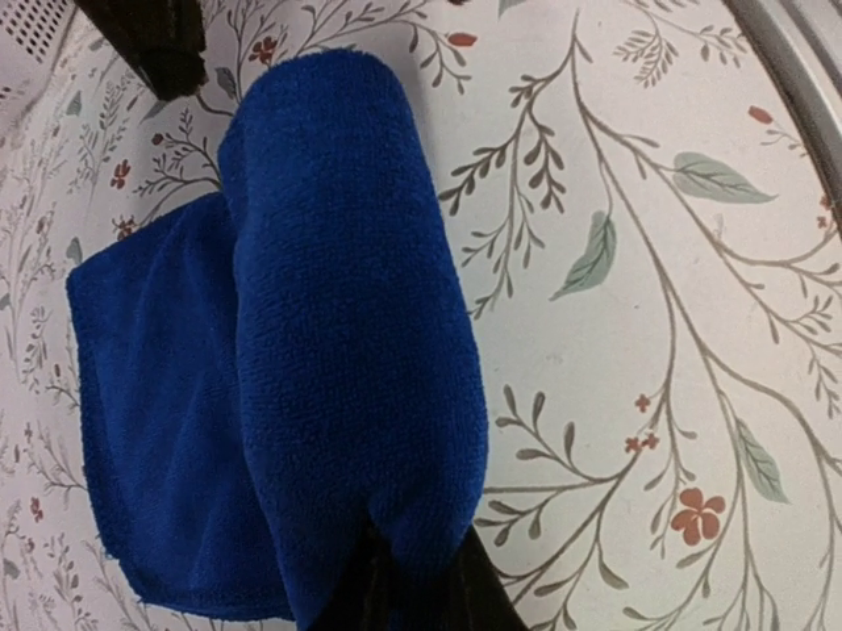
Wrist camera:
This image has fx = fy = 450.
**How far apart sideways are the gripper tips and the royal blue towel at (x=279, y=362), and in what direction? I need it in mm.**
left 26 mm

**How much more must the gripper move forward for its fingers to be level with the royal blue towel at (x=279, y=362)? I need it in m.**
0.006 m

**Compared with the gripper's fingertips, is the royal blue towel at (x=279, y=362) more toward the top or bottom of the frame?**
top

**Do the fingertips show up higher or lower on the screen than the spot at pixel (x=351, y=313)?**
lower

